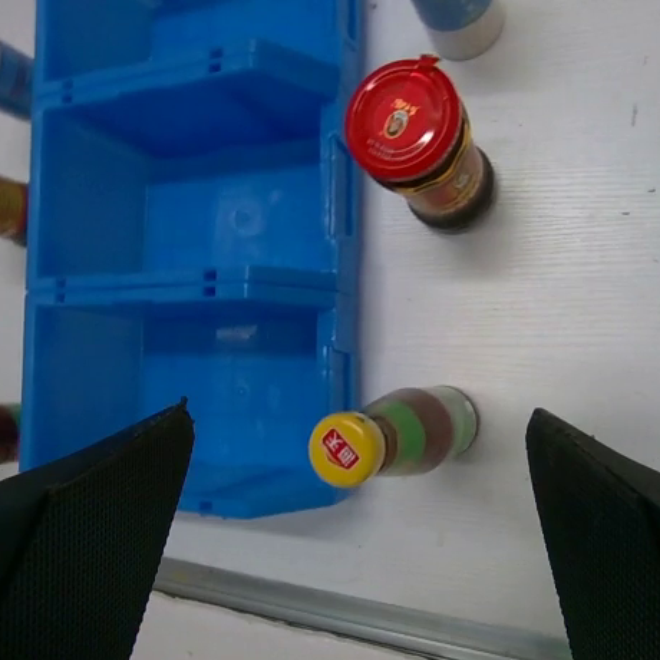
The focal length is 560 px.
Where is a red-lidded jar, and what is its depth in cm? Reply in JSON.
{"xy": [408, 128], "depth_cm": 30.0}
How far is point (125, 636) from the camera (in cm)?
11.1
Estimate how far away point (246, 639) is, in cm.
47.4
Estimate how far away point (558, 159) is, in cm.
40.2
